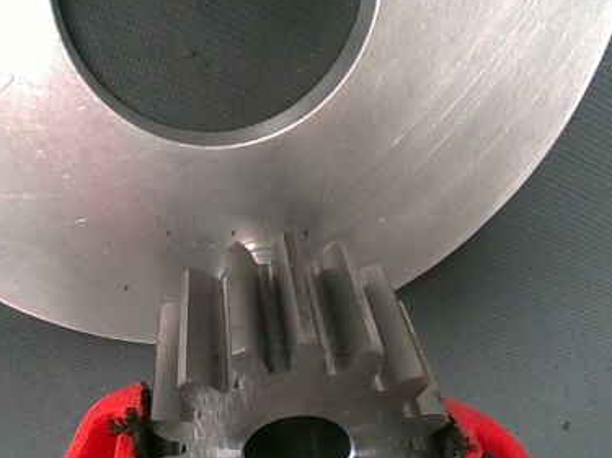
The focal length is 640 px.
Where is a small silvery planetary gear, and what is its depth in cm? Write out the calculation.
Pixel: (301, 408)
Opposite edges: (155, 384), (433, 384)
Span in pixels = 433 - 155 = 278 px
Actual span ~ 3.6 cm
Distance = focal length * actual span / span in pixels = 640 * 3.6 / 278 = 8.3 cm
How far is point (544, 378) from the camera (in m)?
0.161
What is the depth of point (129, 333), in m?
0.128
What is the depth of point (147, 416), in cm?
8.5
